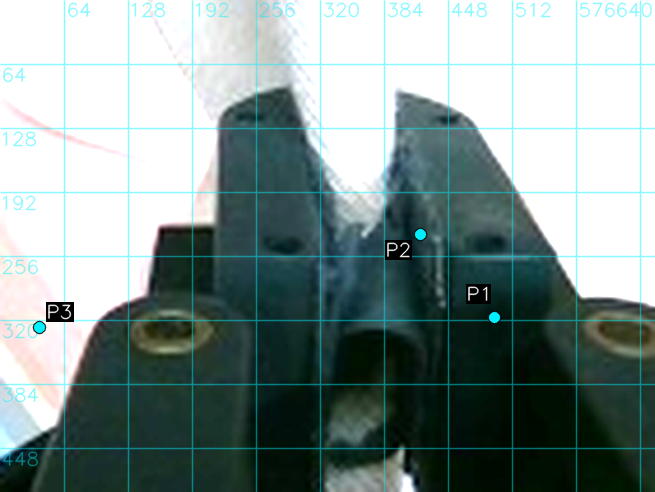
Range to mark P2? 3.5 inches or so.
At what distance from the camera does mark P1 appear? 3.2 inches from the camera.
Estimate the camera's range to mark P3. Estimated at 8.0 inches.
